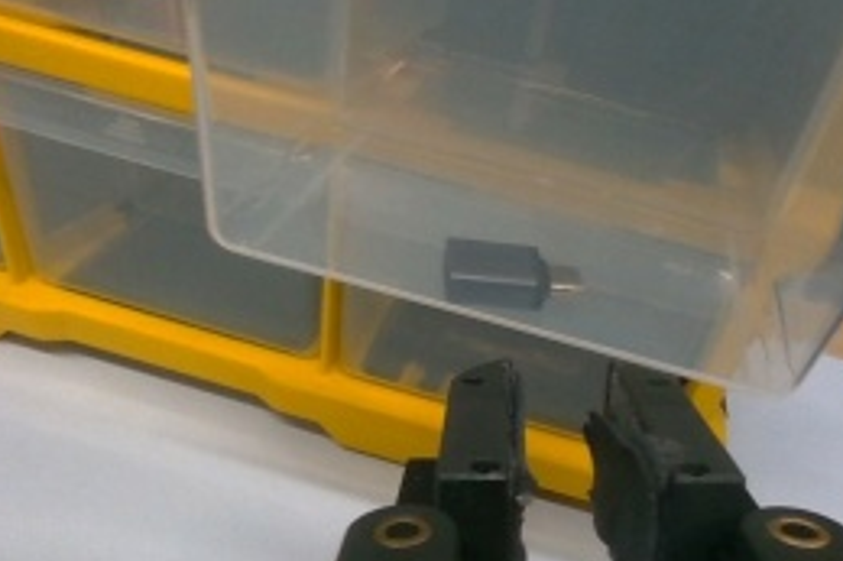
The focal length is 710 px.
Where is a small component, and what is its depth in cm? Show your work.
Position in the image: (497, 274)
Edge pixels: (447, 269), (579, 281)
Apparent span = √((579 - 447)² + (281 - 269)²) = 133 px
True span ≈ 2.5 cm
Distance from the camera = focal length × true span / apparent span = 710 × 2.5 / 133 = 13.3 cm
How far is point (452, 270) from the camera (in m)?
0.13
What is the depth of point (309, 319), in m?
0.24
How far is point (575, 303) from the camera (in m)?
0.13
